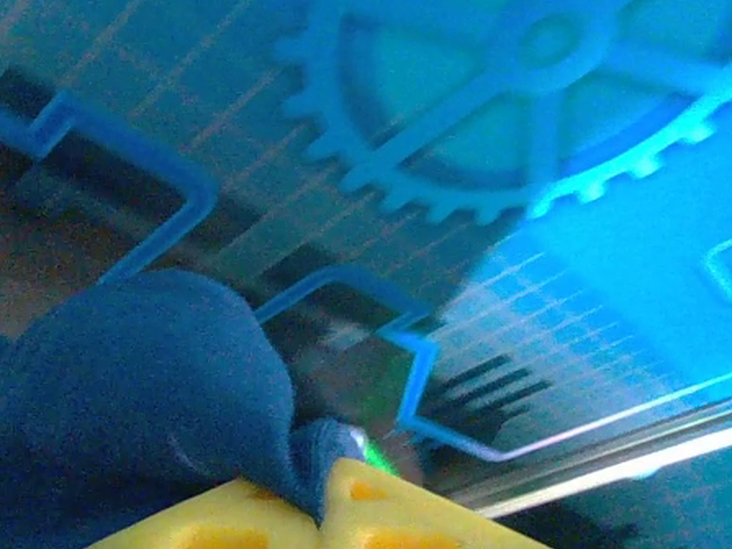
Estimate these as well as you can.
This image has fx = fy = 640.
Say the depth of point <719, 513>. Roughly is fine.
Roughly 765 millimetres.
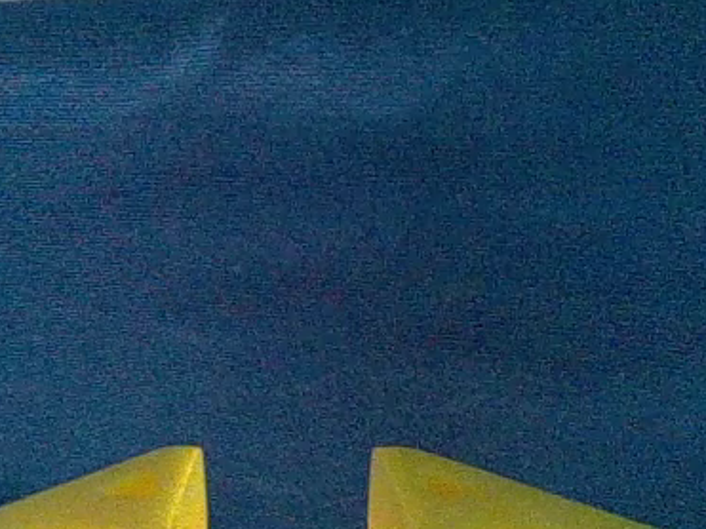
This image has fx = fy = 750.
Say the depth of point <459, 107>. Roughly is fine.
Roughly 106 millimetres.
